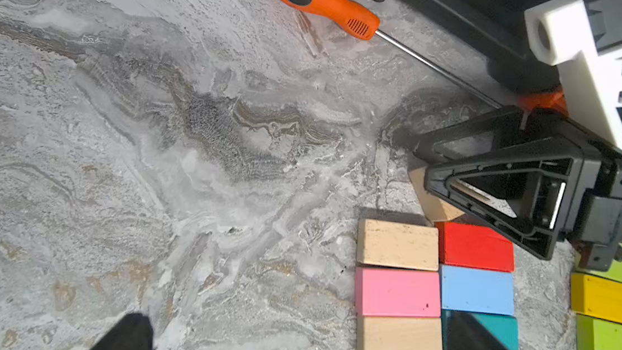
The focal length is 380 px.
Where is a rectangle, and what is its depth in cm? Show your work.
Pixel: (388, 291)
Edges: (354, 291), (440, 293)
Size in pixels = √((440 - 354)² + (293 - 291)²) = 86 px
Actual size ≈ 6.5 cm
Distance from the camera = focal length × actual size / size in pixels = 380 × 6.5 / 86 = 28.7 cm
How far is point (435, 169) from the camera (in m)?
0.240
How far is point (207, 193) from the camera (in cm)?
26.9
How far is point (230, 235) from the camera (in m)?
0.266
